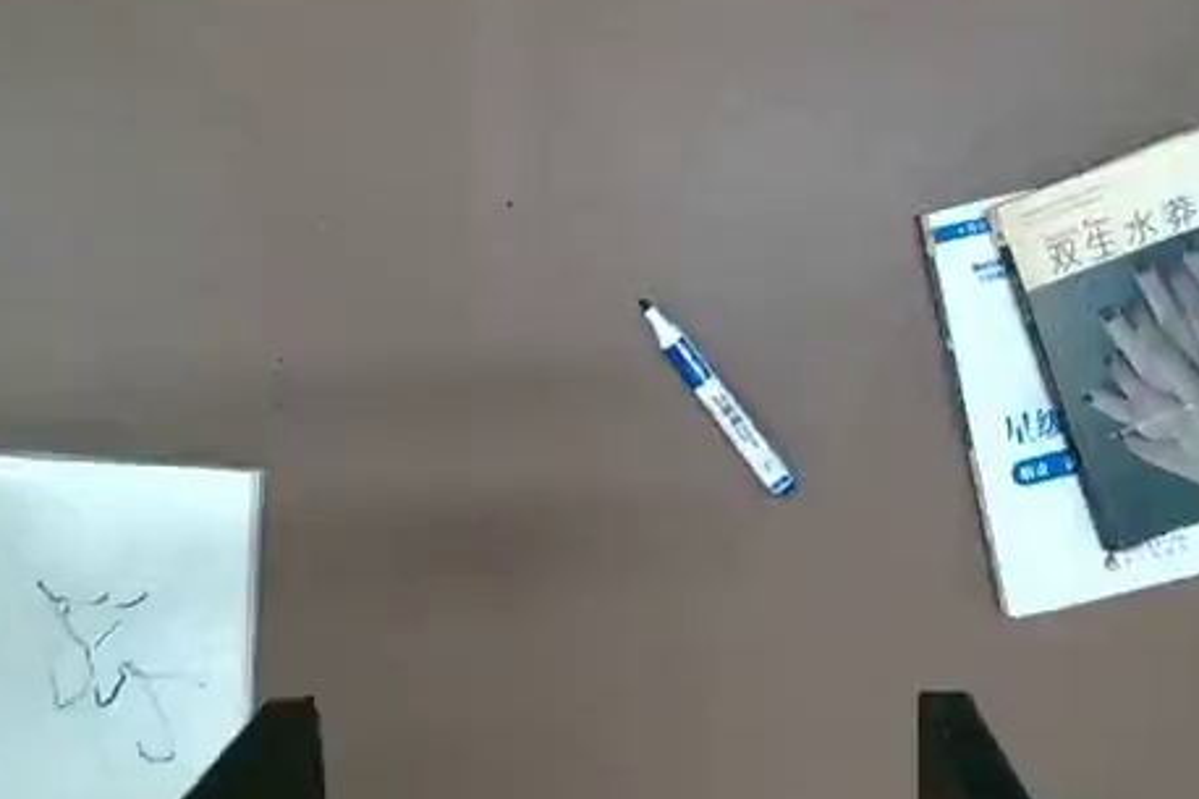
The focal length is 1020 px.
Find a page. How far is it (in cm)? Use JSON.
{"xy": [119, 588], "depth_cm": 55.7}
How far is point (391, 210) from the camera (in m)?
0.560
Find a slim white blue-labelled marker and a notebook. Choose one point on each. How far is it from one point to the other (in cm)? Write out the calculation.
Slim white blue-labelled marker: at (676, 347), depth ≈ 56.3 cm
Notebook: at (1051, 561), depth ≈ 58.4 cm
Offset in the image plane ≈ 24.9 cm
Depth offset = 58.4 − 56.3 = 2.1 cm
Total distance = √(offset in the image plane² + depth offset²) = √(24.9² + 2.1²) = 25.0 cm
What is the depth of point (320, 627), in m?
0.576
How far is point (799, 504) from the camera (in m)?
0.582
